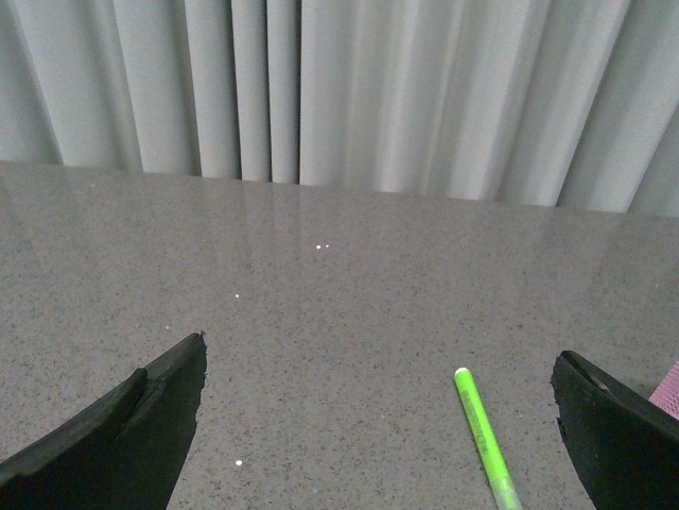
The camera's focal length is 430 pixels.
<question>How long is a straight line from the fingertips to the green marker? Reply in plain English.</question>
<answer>Distance is 26.1cm.</answer>
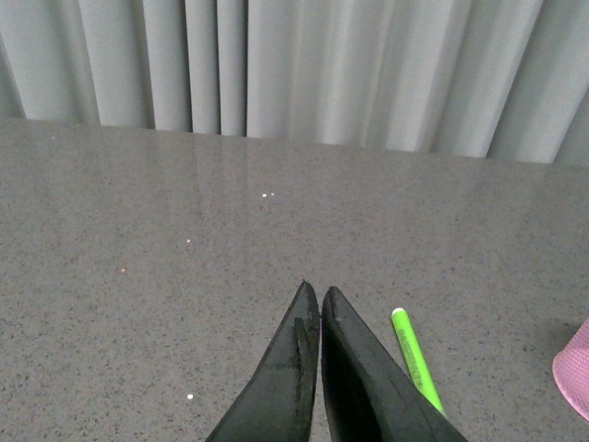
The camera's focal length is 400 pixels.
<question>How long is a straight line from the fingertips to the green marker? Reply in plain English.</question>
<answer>Distance is 26.3cm.</answer>
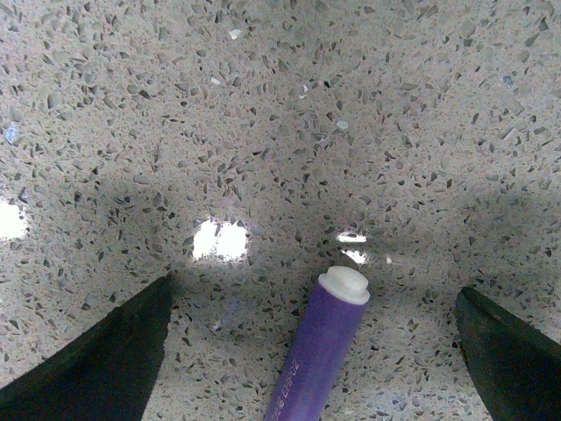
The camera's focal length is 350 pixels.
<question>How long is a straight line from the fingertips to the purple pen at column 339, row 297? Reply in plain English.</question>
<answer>Distance is 1.0cm.</answer>
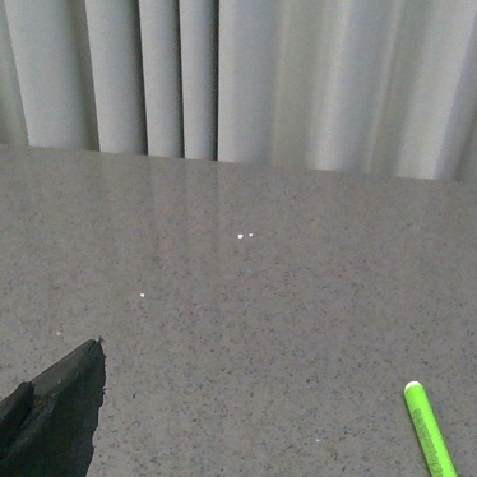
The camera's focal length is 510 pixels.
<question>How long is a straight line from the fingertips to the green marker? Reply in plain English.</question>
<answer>Distance is 26.0cm.</answer>
